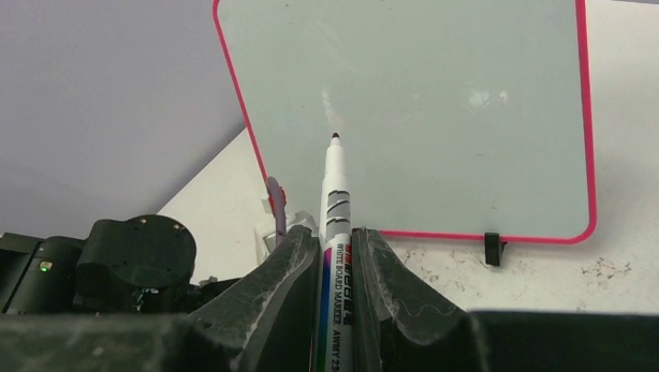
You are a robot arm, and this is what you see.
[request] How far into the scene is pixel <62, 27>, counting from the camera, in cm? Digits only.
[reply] 60.6
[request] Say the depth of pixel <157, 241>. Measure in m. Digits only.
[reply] 0.310
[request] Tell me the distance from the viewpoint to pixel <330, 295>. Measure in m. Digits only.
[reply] 0.116
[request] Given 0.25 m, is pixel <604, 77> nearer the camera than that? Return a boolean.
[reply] False
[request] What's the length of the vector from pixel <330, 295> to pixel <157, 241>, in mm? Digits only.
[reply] 225
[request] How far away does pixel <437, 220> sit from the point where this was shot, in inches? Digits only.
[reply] 18.0
